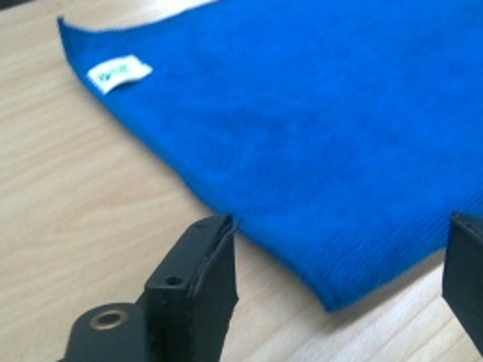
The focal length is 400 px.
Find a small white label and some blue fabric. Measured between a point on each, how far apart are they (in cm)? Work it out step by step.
Small white label: pixel (123, 69), depth ~ 24.8 cm
Blue fabric: pixel (350, 117), depth ~ 22.2 cm
Difference in the image plane ~ 14.3 cm
Depth difference = 24.8 - 22.2 = 2.6 cm
Distance = sqrt(difference in the image plane**2 + depth difference**2) = sqrt(14.3**2 + 2.6**2) = 14.5 cm
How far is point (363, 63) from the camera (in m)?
0.25
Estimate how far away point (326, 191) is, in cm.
19.2
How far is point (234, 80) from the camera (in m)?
0.24
